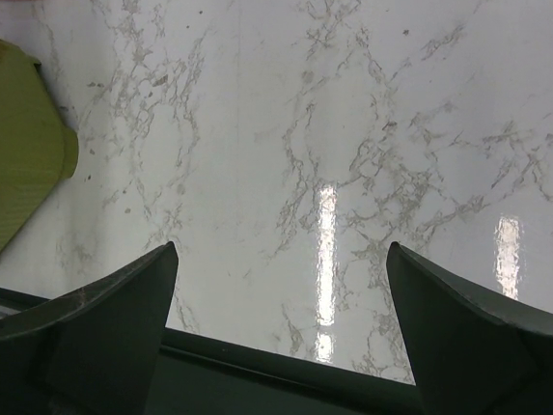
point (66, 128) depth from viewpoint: 52.1 cm
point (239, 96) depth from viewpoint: 40.3 cm
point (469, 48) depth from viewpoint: 29.9 cm
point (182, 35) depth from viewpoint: 43.7 cm
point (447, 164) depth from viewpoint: 31.0 cm
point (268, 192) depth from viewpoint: 39.0 cm
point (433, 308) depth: 10.4 cm
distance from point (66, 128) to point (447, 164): 48.7 cm
